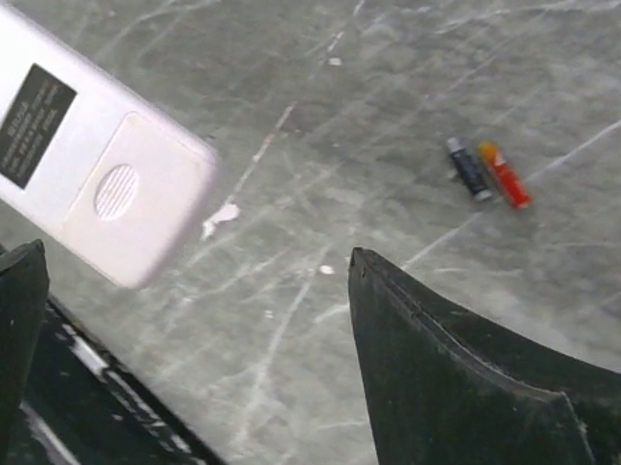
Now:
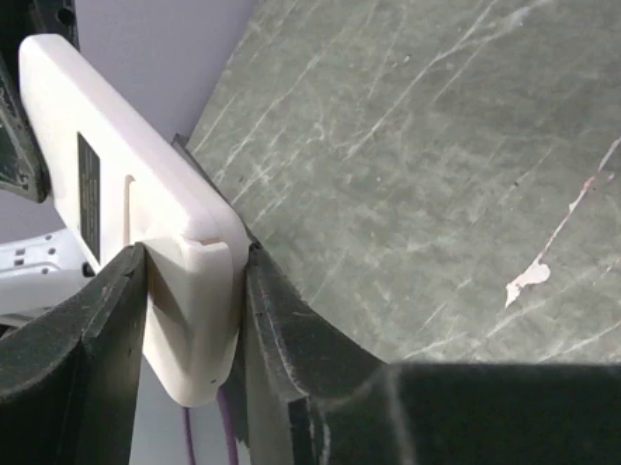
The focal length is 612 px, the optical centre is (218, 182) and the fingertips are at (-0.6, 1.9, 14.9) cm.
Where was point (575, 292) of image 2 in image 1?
[257, 226]
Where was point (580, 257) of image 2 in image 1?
[262, 198]
